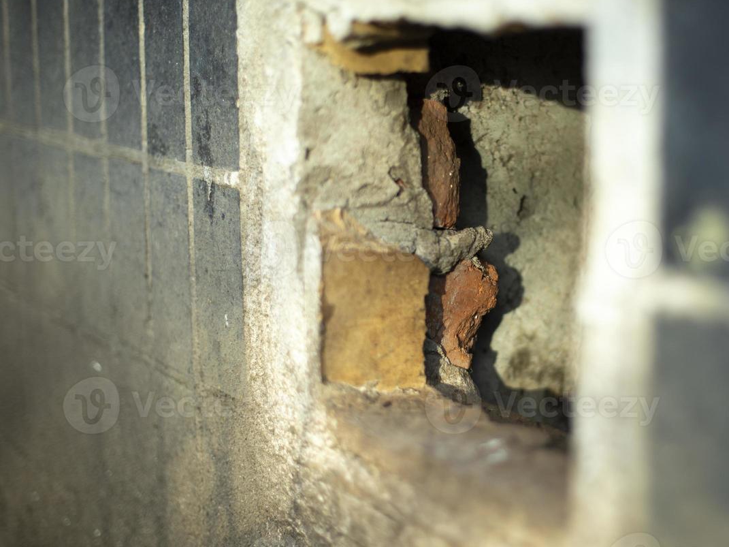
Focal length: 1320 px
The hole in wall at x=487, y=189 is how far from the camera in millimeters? 833
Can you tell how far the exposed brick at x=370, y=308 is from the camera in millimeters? 659
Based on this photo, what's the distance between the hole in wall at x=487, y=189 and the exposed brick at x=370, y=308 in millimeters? 196
